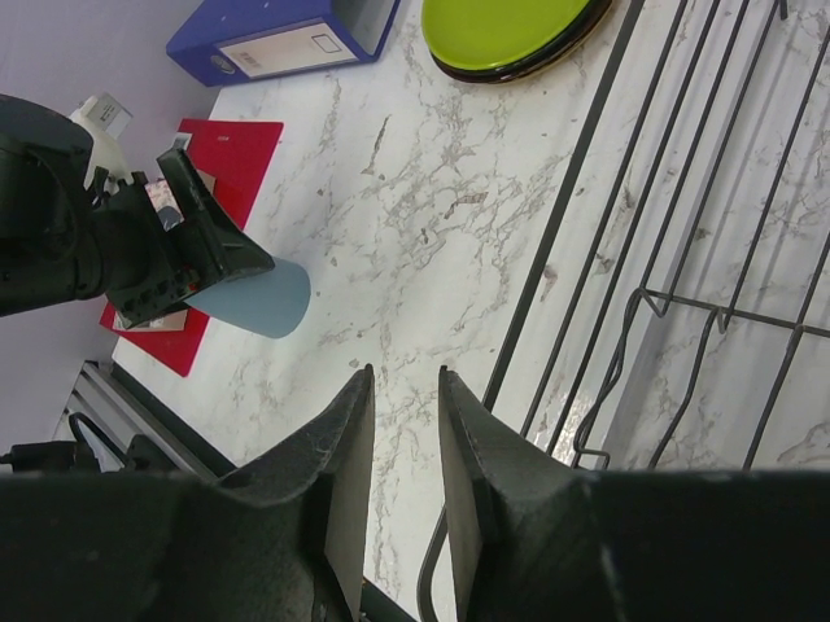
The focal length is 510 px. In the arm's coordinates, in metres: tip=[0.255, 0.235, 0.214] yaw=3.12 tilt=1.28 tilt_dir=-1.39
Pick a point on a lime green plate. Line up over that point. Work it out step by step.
Lime green plate: at (474, 35)
Going straight down, the gripper lands at: (598, 440)
Error right in the image ≈ -0.045 m
Error up in the image ≈ 0.317 m
Image right, in the arm's axes = (cos(yaw), sin(yaw)) = (cos(3.12), sin(3.12)) = (-1.000, 0.022)
Image up, in the arm's axes = (-sin(yaw), cos(yaw)) = (-0.022, -1.000)
Move = error right · image right + error up · image up = -0.045 · (-1.000, 0.022) + 0.317 · (-0.022, -1.000) = (0.038, -0.318) m
Goal = tip + move = (0.255, 0.235) + (0.038, -0.318) = (0.293, -0.083) m
Length of the move = √(0.038² + (-0.318)²) = 0.320 m
Lined up before the move (within 0.02 m)? 0.320 ≥ 0.02, so no
